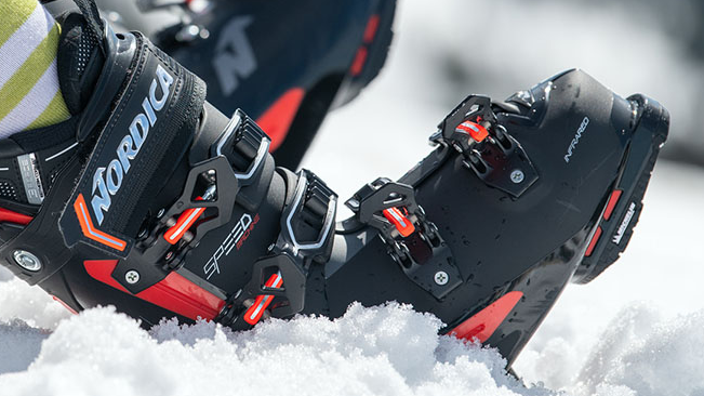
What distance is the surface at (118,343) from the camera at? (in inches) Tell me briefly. Depth: 24.8 in.
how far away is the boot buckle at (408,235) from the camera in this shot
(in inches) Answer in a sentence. I'd estimate 30.6 in.
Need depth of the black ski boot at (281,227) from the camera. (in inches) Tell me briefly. About 30.1 in from the camera.
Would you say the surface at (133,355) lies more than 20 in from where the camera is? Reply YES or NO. YES
